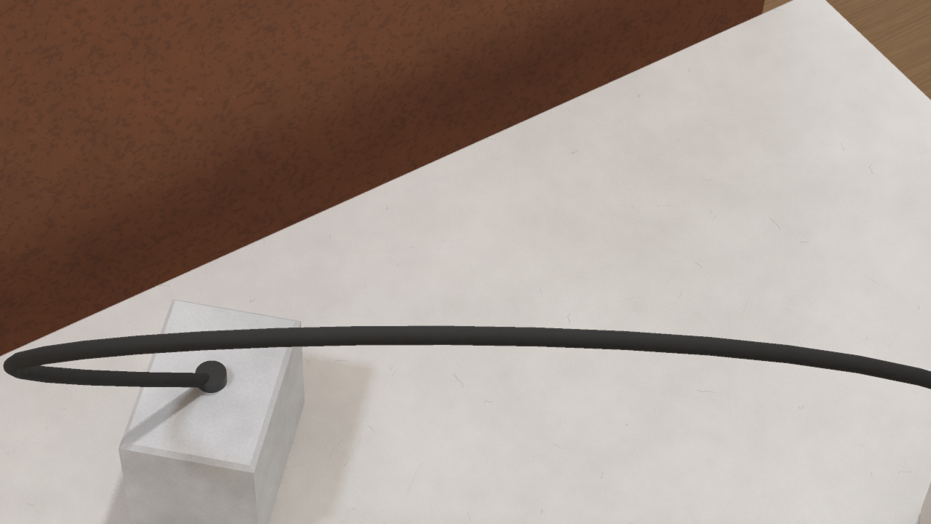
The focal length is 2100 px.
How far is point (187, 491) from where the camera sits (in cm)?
85.5

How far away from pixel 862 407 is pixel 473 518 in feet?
0.61

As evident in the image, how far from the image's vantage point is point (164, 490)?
0.86 metres

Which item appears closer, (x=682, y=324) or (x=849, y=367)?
(x=849, y=367)

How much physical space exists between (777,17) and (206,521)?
42.5cm

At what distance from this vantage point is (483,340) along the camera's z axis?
0.64m

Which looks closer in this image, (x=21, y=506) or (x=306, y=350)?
(x=21, y=506)

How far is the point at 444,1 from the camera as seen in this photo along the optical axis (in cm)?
102.2

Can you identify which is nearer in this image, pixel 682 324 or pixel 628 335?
pixel 628 335

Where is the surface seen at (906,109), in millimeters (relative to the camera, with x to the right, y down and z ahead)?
(222, -77, 1058)

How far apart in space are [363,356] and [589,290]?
112 millimetres

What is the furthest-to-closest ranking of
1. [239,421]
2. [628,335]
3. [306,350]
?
[306,350], [239,421], [628,335]

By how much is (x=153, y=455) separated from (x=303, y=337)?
0.22m

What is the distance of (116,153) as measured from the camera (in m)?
0.96

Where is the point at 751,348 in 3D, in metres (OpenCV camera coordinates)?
(0.091, 0.028, 0.665)

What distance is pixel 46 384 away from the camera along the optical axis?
3.062 feet

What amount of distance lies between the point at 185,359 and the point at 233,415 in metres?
0.04

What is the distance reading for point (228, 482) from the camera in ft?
2.77

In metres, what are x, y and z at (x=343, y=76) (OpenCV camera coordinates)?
(-0.059, -0.090, 1.019)

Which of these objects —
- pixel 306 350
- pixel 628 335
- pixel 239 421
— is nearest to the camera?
pixel 628 335

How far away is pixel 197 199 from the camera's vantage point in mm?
1021

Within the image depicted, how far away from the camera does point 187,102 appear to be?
969 mm

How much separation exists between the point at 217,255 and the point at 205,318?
18.2 centimetres
